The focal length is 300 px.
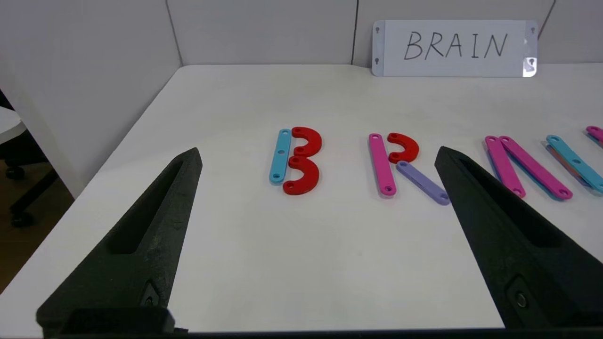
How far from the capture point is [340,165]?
417mm

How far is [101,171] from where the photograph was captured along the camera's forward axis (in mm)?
424

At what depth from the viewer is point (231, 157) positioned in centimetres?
43.8

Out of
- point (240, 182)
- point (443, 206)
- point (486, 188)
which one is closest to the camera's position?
point (486, 188)

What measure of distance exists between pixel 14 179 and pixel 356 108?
1900 mm

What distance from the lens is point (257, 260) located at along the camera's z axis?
0.312 m

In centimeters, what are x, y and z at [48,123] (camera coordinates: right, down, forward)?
(-29.9, -5.2, 36.0)

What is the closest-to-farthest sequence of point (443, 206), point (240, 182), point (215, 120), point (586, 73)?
point (443, 206) → point (240, 182) → point (215, 120) → point (586, 73)

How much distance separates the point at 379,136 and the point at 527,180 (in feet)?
0.639

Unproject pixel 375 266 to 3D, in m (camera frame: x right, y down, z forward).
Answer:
(0.077, 0.100, 0.303)

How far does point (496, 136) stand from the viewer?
0.457m

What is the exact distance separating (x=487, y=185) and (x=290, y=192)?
11.35 inches

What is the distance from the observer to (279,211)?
360 millimetres

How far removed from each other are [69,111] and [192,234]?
0.237 meters

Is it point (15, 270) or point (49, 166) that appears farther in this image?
point (49, 166)

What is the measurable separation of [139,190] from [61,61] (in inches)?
7.27

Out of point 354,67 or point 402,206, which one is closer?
point 402,206

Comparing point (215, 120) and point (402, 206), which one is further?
point (215, 120)

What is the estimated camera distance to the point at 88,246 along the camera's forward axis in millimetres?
333

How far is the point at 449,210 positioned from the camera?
35.4cm

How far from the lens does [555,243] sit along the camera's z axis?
0.254 ft

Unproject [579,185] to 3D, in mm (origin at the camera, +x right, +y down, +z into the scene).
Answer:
(352, 23, 377)

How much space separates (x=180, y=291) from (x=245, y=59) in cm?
54.9
